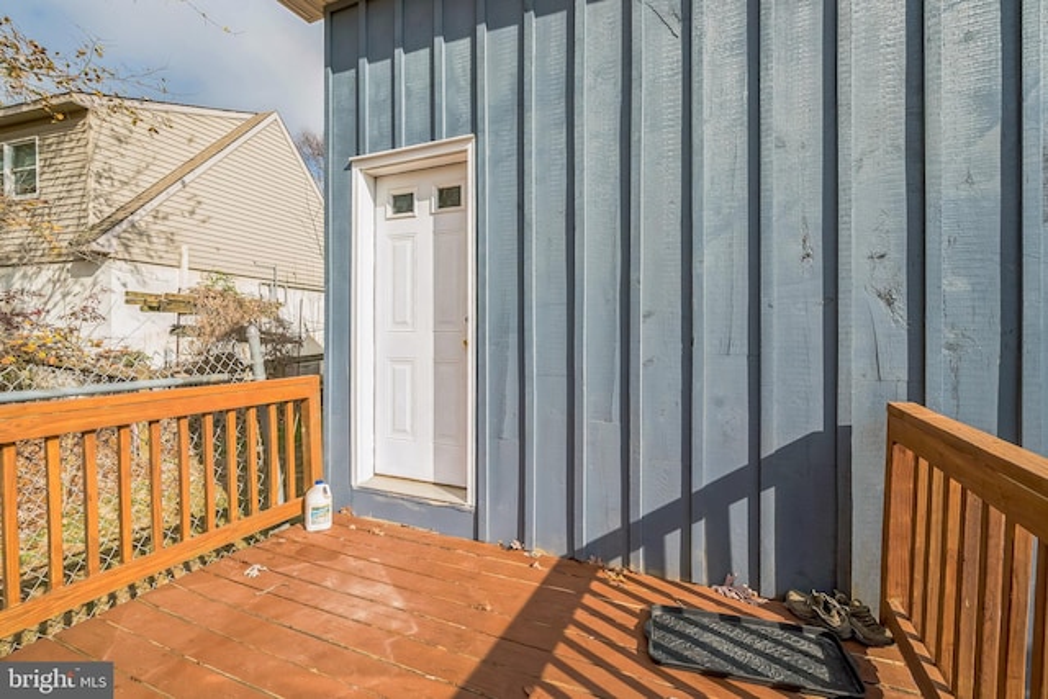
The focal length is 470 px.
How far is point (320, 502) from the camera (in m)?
2.81
